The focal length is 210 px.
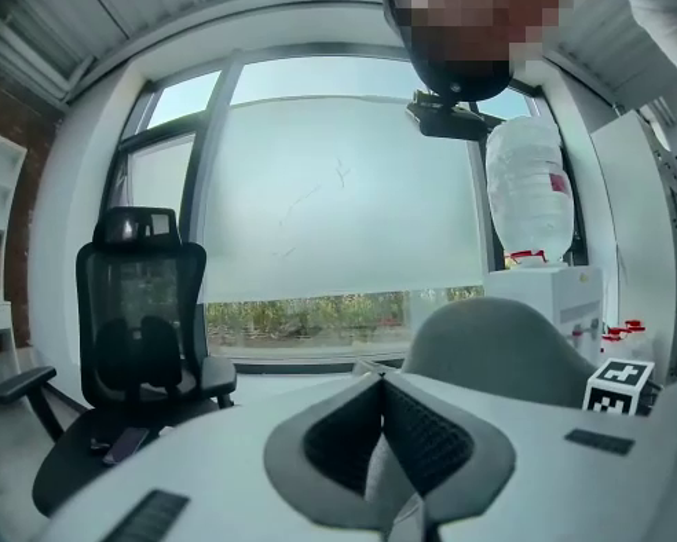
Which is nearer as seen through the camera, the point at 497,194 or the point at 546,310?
the point at 546,310

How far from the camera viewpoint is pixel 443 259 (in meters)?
1.004

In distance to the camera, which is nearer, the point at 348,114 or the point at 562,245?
the point at 562,245

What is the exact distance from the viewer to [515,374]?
23.4 centimetres

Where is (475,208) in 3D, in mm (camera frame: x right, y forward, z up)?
(768, 991, 366)

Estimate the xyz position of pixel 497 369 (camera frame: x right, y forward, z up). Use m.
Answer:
(0.241, 0.245, -0.157)

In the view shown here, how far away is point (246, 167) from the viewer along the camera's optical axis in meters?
1.102

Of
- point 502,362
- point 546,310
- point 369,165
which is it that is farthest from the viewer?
point 369,165

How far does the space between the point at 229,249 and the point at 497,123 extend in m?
1.834

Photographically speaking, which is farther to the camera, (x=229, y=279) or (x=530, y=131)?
(x=229, y=279)

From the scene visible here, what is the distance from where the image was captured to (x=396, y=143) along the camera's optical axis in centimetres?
103.4

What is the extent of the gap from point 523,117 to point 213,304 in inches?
61.79

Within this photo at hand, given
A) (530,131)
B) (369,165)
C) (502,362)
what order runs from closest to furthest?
(502,362), (530,131), (369,165)

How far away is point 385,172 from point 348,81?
733 millimetres

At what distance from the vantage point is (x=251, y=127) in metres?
1.109

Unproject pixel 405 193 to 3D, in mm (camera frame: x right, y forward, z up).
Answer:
(346, 1026, 420)

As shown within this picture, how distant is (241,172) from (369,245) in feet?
2.754

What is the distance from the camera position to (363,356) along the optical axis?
1.031m

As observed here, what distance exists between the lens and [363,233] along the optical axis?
3.411 feet

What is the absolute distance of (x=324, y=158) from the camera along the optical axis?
1065 millimetres

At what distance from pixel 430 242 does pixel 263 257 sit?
87.5 cm

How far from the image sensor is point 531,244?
413mm

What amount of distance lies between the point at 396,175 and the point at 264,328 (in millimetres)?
1090
